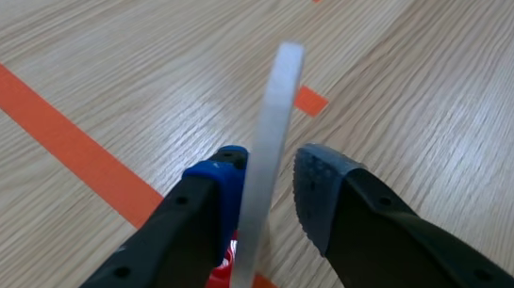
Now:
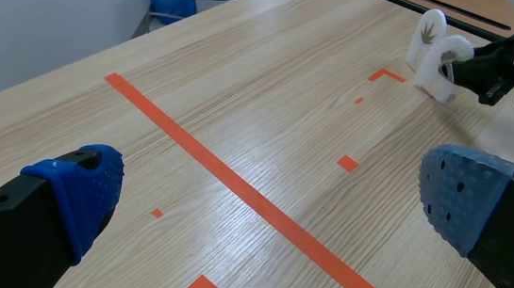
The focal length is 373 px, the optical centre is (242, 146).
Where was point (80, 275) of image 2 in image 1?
out of view
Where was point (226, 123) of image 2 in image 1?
[81, 43]
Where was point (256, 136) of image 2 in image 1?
[135, 61]
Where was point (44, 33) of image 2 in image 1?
out of view
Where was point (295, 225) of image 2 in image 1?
hidden
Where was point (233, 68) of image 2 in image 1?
out of view
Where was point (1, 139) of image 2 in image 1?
out of view
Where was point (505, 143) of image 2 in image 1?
out of view
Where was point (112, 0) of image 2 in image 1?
out of view
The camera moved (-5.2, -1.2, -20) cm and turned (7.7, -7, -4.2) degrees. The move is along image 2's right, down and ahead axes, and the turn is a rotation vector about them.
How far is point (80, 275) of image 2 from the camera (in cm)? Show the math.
In image 1: out of view, so can't triangulate
Estimated depth ≈ 32.0 cm
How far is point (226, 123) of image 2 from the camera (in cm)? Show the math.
In image 1: (81, 43)
Lens distortion: small
Without the rotation = (81, 43) rotated by (-7.7, 7, 4.2) degrees = (142, 89)
Disparity in x = 142 - 226 = -84 px
Pixels from centre = 142 - 242 = -100 px
Depth = (focal length × move right - pixels from centre × move ahead) / disparity = (373 × (-5.2) - (-100) × (-20)) / (-84) = (-1939.6 - 2000) / (-84) = -3939.6 / (-84) = 46.9 cm
